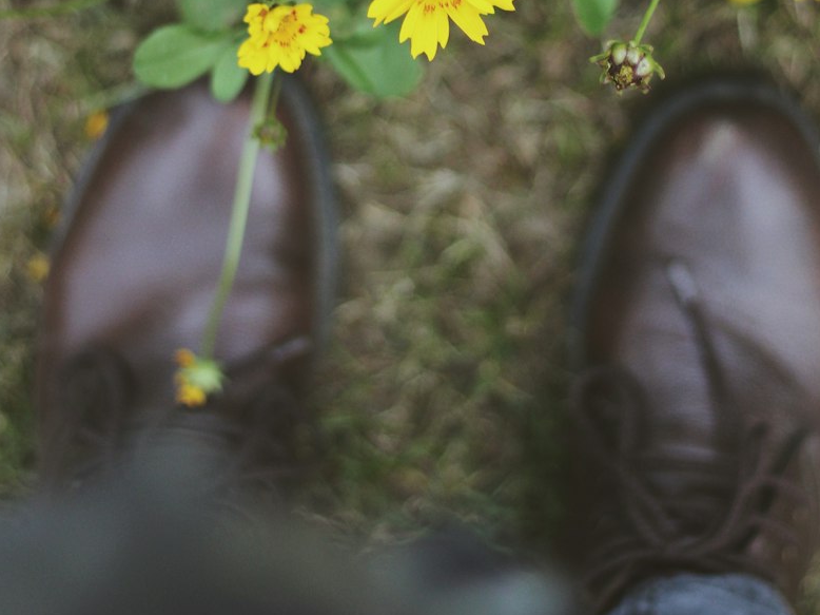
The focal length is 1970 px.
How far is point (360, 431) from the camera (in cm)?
79.8
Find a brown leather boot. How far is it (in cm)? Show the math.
Position in the image: (714, 346)
Endpoints: (690, 569), (738, 80)
Apparent span = √((738 − 690)² + (569 − 80)²) = 491 px
Real span ≈ 19.3 cm
Distance from the camera = focal length × real span ÷ apparent span = 1970 × 19.3 ÷ 491 = 77.4 cm
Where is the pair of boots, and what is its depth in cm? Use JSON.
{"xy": [646, 324], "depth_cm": 78.1}
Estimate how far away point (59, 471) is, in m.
0.756
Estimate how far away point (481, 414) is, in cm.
79.6
